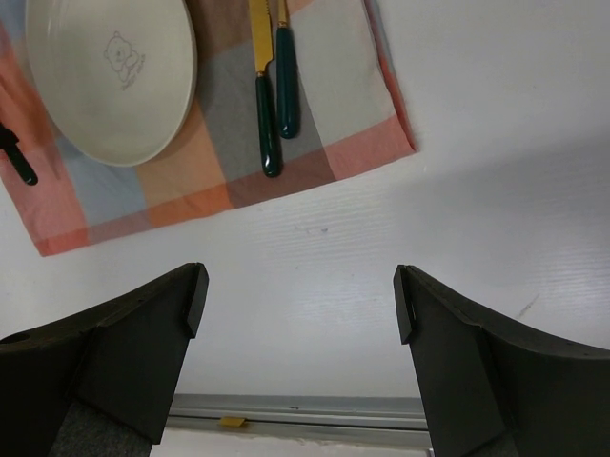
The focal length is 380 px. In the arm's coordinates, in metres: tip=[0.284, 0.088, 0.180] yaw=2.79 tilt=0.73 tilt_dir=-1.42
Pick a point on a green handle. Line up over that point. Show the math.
Green handle: pixel (289, 116)
Spot straight below the gripper: (391, 203)
Offset right in the picture ≈ -0.080 m
Offset up in the picture ≈ 0.068 m
Picture right, in the arm's axes = (cos(yaw), sin(yaw)) = (cos(2.79), sin(2.79)) = (-0.939, 0.344)
Picture up, in the arm's axes = (-sin(yaw), cos(yaw)) = (-0.344, -0.939)
Move = offset right × picture right + offset up × picture up = -0.080 × (-0.939, 0.344) + 0.068 × (-0.344, -0.939) = (0.052, -0.091) m
Goal = tip + move = (0.284, 0.088) + (0.052, -0.091) = (0.336, -0.003) m
Distance to move = √(0.052² + (-0.091)²) = 0.105 m
Already lined up (within 0.02 m)? 0.105 ≥ 0.02, so no
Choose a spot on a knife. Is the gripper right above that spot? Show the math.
Knife: pixel (268, 113)
Spot straight below the gripper: (391, 203)
Offset right in the picture ≈ -0.100 m
Offset up in the picture ≈ 0.070 m
Picture right, in the arm's axes = (cos(yaw), sin(yaw)) = (cos(2.79), sin(2.79)) = (-0.939, 0.344)
Picture up, in the arm's axes = (-sin(yaw), cos(yaw)) = (-0.344, -0.939)
Move = offset right × picture right + offset up × picture up = -0.100 × (-0.939, 0.344) + 0.070 × (-0.344, -0.939) = (0.070, -0.100) m
Goal = tip + move = (0.284, 0.088) + (0.070, -0.100) = (0.354, -0.012) m
Distance to move = √(0.070² + (-0.100)²) = 0.122 m
Lined up (within 0.02 m)? 0.122 ≥ 0.02, so no
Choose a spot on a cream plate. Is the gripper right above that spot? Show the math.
Cream plate: pixel (112, 61)
Spot straight below the gripper: (391, 203)
Offset right in the picture ≈ -0.268 m
Offset up in the picture ≈ 0.123 m
Picture right, in the arm's axes = (cos(yaw), sin(yaw)) = (cos(2.79), sin(2.79)) = (-0.939, 0.344)
Picture up, in the arm's axes = (-sin(yaw), cos(yaw)) = (-0.344, -0.939)
Move = offset right × picture right + offset up × picture up = -0.268 × (-0.939, 0.344) + 0.123 × (-0.344, -0.939) = (0.209, -0.208) m
Goal = tip + move = (0.284, 0.088) + (0.209, -0.208) = (0.493, -0.120) m
Distance to move = √(0.209² + (-0.208)²) = 0.295 m
Lined up (within 0.02 m)? 0.295 ≥ 0.02, so no
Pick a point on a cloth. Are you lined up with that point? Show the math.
Cloth: pixel (86, 202)
Spot straight below the gripper: (391, 203)
Offset right in the picture ≈ -0.342 m
Offset up in the picture ≈ -0.020 m
Picture right, in the arm's axes = (cos(yaw), sin(yaw)) = (cos(2.79), sin(2.79)) = (-0.939, 0.344)
Picture up, in the arm's axes = (-sin(yaw), cos(yaw)) = (-0.344, -0.939)
Move = offset right × picture right + offset up × picture up = -0.342 × (-0.939, 0.344) + (-0.020) × (-0.344, -0.939) = (0.328, -0.099) m
Goal = tip + move = (0.284, 0.088) + (0.328, -0.099) = (0.612, -0.011) m
Distance to move = √(0.328² + (-0.099)²) = 0.343 m
Lined up (within 0.02 m)? 0.343 ≥ 0.02, so no
